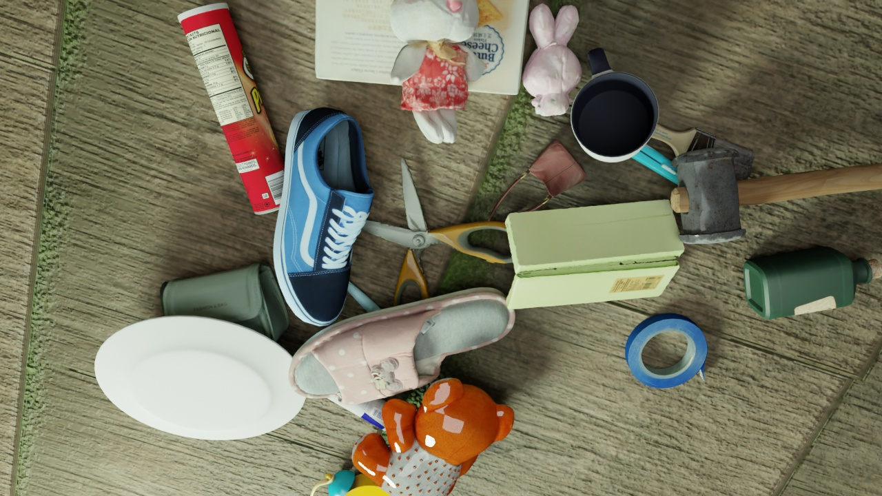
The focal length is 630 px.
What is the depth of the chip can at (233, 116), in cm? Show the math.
Edge pixels: (199, 6), (278, 208)
Real span parallel to the image plane ≈ 23.2 cm
Span in pixels = √((278 − 199)² + (208 − 6)²) = 217 px
Distance from the camera = focal length × real span / span in pixels = 630 × 23.2 / 217 = 67.4 cm
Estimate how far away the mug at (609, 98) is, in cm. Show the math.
Edge pixels: (601, 48), (601, 161)
Real span parallel to the image plane ≈ 11.3 cm
Span in pixels = 161 − 48 = 113 px
Distance from the camera = focal length × real span / span in pixels = 630 × 11.3 / 113 = 63.0 cm
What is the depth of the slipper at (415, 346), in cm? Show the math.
Edge pixels: (290, 377), (514, 320)
Real span parallel to the image plane ≈ 26.6 cm
Span in pixels = √((514 − 290)² + (377 − 320)²) = 231 px
Distance from the camera = focal length × real span / span in pixels = 630 × 26.6 / 231 = 72.5 cm
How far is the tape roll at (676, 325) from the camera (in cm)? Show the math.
Edge pixels: (624, 350), (707, 350)
Real span parallel to the image plane ≈ 9.9 cm
Span in pixels = 707 − 624 = 83 px
Distance from the camera = focal length × real span / span in pixels = 630 × 9.9 / 83 = 75.1 cm
